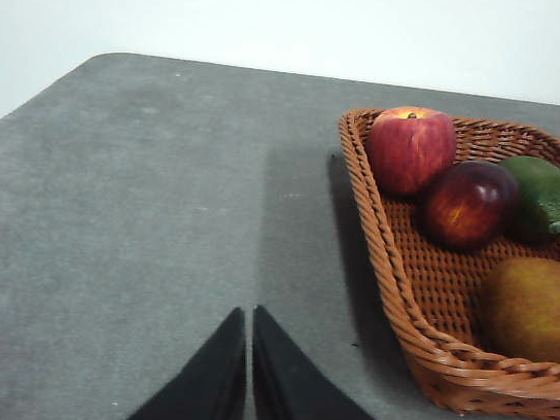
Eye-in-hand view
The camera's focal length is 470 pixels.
Input: Sweeping your gaze from the left side of the picture, which of the green fruit @ (540, 196) or the red apple would you notice earlier?
Output: The red apple.
Input: If only the gripper can be moved, which way, right or left, should it go in the camera image to line up with the dark purple fruit @ (468, 203)?
Output: Right.
Input: If I put my fingers on the right side of the green fruit @ (540, 196), from the camera's view, are they between the green fruit @ (540, 196) and the red apple?
Output: No.
Input: Would a gripper entering from the right border of the photo reach the yellowish fruit sooner than one entering from the left border?
Output: Yes.
